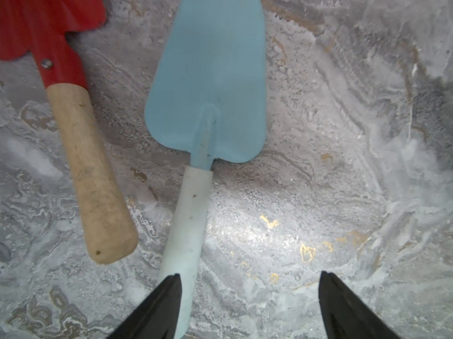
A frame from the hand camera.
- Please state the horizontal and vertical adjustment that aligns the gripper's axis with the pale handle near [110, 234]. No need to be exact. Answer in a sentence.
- Slide 3 inches to the left and 1 inch up.
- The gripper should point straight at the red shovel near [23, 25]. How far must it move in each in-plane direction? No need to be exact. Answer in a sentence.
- Move the gripper 5 inches to the left and 4 inches up.
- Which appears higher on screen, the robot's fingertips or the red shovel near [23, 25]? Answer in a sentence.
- In the 2D image, the red shovel near [23, 25] appears higher than the robot's fingertips.
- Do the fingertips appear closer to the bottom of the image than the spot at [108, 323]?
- No.
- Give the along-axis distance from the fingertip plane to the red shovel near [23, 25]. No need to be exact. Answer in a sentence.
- The red shovel near [23, 25] is 2 inches ahead.
